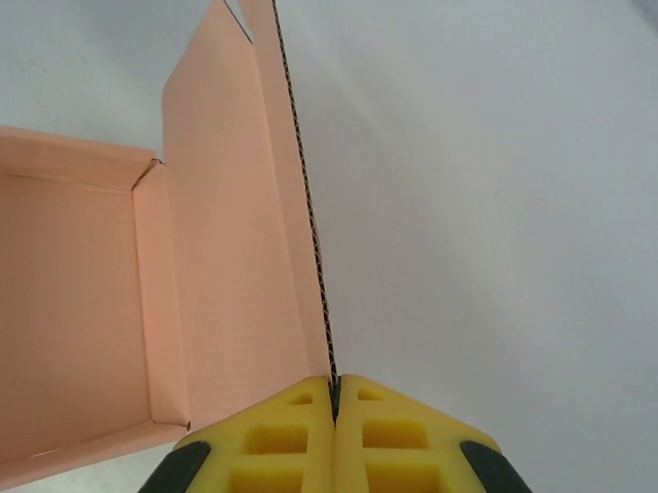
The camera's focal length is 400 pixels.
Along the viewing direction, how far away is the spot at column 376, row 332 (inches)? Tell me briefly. It's 9.8 inches away.
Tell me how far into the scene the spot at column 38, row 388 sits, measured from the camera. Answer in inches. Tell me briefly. 7.1 inches or so.
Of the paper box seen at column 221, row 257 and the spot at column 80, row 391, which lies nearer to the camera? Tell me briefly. The paper box seen at column 221, row 257, by the look of it.
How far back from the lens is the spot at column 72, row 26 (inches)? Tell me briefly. Approximately 10.7 inches.
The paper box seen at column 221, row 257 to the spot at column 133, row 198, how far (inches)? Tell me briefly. Best guess: 4.2 inches.
